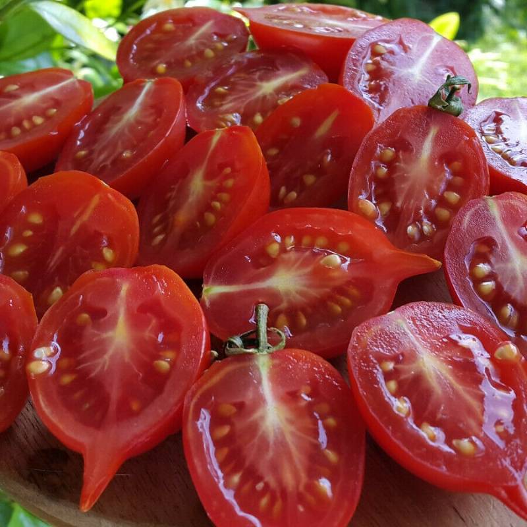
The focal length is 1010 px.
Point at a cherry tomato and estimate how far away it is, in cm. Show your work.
Location: (117, 366)
Edges: (82, 508), (155, 265)
Size in the image = sqrt((155 - 82)^2 + (508 - 265)^2) = 254 px
Actual size ≈ 4.2 cm
Depth = focal length * actual size / size in the image = 1010 * 4.2 / 254 = 16.7 cm
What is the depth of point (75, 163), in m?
0.21
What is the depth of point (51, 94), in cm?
21.8
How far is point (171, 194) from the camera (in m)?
0.20
